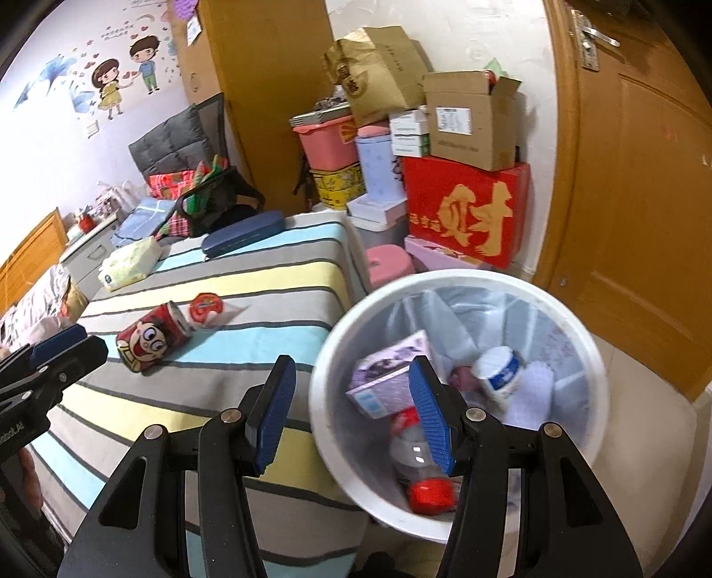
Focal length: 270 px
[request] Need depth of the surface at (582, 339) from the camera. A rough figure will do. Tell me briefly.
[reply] The range from the camera to the surface at (582, 339) is 17 cm.
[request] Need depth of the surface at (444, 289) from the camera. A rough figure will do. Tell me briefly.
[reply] The range from the camera to the surface at (444, 289) is 27 cm.
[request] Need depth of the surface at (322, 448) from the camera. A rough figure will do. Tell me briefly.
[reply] The range from the camera to the surface at (322, 448) is 16 cm.
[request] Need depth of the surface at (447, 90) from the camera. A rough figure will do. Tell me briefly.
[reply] The range from the camera to the surface at (447, 90) is 53 cm.
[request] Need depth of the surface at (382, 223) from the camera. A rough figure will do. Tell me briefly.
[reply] The range from the camera to the surface at (382, 223) is 92 cm.
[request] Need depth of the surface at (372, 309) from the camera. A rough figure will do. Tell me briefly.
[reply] The range from the camera to the surface at (372, 309) is 25 cm.
